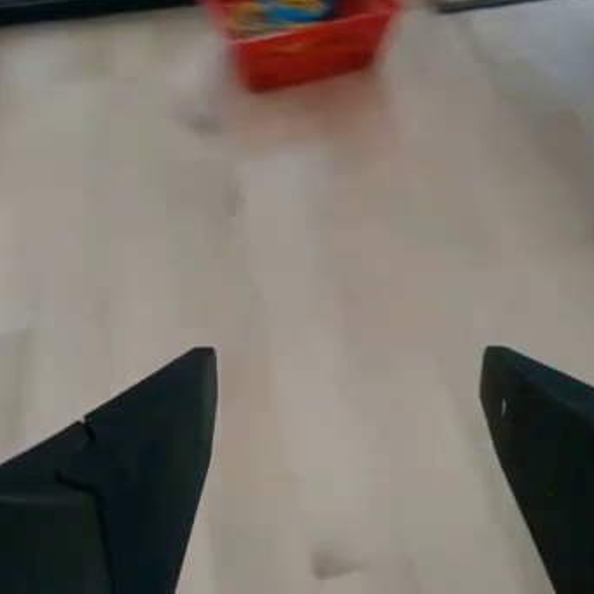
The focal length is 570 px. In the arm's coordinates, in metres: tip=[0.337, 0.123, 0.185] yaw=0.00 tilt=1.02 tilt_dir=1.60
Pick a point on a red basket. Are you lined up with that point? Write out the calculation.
Red basket: at (297, 27)
Where the gripper would land if lowered vertically: (340, 573)
Error right in the image ~ -0.023 m
Error up in the image ~ 0.379 m
Image right, in the arm's axes = (cos(yaw), sin(yaw)) = (cos(0.00), sin(0.00)) = (1.000, 0.000)
Image up, in the arm's axes = (-sin(yaw), cos(yaw)) = (0.000, 1.000)
Move = error right * image right + error up * image up = -0.023 * (1.000, 0.000) + 0.379 * (0.000, 1.000) = (-0.023, 0.379) m
New position = tip + move = (0.337, 0.123) + (-0.023, 0.379) = (0.314, 0.502) m
Length of the move = sqrt((-0.023)**2 + 0.379**2) = 0.380 m
Lined up (within 0.02 m)? 0.380 >= 0.02, so no
